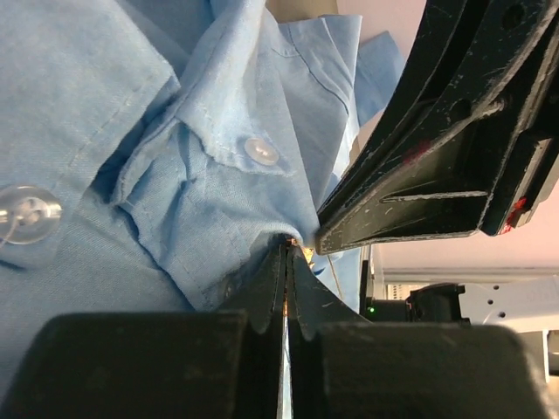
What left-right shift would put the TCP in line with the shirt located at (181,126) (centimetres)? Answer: From here, 3.0 centimetres left.
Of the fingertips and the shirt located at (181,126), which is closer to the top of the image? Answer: The shirt located at (181,126) is nearer the top of the image than the fingertips.
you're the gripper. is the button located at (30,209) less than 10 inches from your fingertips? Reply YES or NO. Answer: YES
